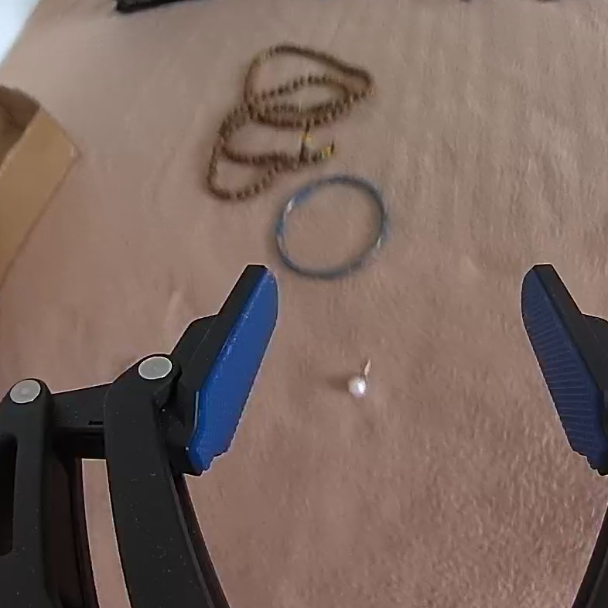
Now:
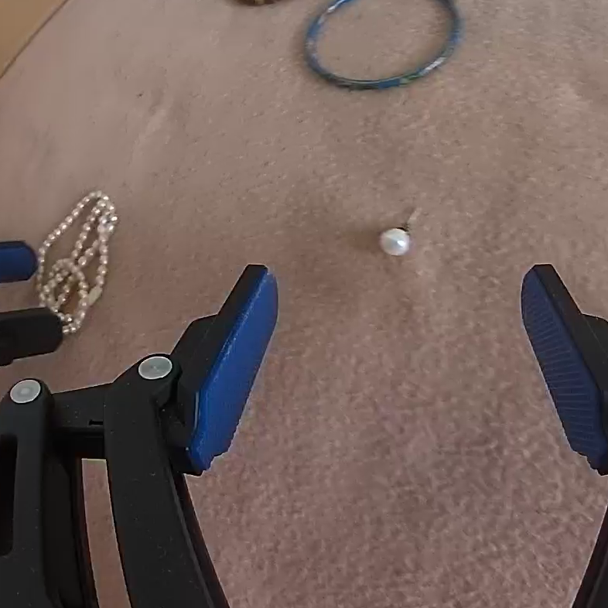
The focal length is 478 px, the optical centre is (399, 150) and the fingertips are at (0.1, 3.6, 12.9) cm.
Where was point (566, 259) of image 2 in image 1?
[470, 384]
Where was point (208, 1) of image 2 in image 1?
[192, 196]
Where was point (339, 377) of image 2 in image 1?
[333, 470]
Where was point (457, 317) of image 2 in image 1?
[403, 427]
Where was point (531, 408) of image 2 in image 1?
[456, 479]
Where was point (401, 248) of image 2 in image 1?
[362, 389]
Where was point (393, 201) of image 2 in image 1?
[353, 358]
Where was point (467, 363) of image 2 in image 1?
[411, 454]
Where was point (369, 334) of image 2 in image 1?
[348, 443]
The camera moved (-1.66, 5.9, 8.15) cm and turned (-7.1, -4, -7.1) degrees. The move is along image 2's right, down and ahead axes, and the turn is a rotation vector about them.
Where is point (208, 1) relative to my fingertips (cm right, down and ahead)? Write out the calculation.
In image 1: (192, 196)
Lens distortion: too large to triangulate
Depth ≈ 24.5 cm
Right of the camera ≈ -10.8 cm
Down from the camera ≈ -8.4 cm
Offset = (right, down, depth) - fingertips = (-10.8, -8.4, 24.5) - (0.1, 3.6, 12.9) = (-10.9, -12.0, 11.6) cm
Between the fingers? no
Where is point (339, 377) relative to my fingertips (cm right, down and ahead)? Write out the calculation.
In image 1: (333, 470)
Lens distortion: too large to triangulate
Depth ≈ 13.4 cm
Right of the camera ≈ -1.8 cm
Down from the camera ≈ 7.0 cm
Offset = (right, down, depth) - fingertips = (-1.8, 7.0, 13.4) - (0.1, 3.6, 12.9) = (-1.9, 3.4, 0.5) cm
Between the fingers? no
